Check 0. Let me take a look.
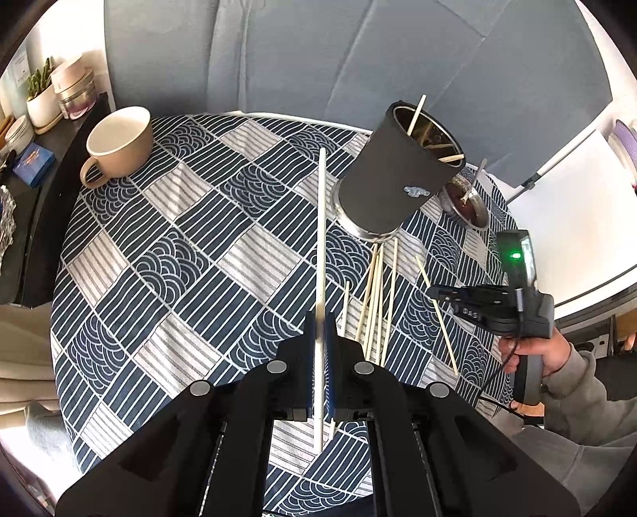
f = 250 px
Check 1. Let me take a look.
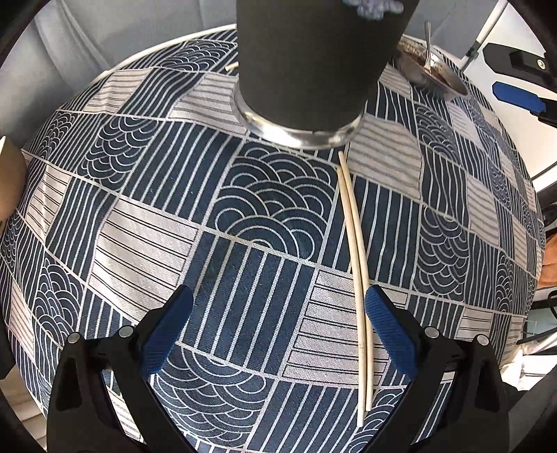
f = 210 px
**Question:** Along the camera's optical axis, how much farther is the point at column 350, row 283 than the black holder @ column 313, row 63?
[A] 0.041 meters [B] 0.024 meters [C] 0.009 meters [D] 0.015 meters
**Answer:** A

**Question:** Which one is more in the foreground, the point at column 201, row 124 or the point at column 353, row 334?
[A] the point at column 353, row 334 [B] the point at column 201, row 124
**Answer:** A

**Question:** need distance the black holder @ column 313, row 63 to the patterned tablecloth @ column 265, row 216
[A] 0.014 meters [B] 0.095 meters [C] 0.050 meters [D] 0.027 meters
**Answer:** B

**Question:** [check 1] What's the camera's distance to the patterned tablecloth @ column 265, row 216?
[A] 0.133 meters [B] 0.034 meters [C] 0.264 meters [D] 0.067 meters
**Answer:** A

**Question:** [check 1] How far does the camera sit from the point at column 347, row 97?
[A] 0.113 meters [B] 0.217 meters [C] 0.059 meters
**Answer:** A

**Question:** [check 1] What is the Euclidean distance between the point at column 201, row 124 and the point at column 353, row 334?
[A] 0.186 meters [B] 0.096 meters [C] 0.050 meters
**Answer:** A

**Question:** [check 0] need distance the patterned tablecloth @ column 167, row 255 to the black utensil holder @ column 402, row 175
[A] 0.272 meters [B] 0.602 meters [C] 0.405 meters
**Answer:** A

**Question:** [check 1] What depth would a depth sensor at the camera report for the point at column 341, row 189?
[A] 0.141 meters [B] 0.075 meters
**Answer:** A

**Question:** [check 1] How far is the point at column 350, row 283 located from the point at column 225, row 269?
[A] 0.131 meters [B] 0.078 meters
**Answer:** B

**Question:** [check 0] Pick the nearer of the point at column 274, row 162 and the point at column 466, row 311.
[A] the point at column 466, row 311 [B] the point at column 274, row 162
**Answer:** A

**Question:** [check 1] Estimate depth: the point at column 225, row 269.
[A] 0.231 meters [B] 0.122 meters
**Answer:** B

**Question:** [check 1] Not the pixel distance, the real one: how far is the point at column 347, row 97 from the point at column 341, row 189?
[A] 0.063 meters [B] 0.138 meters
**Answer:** A

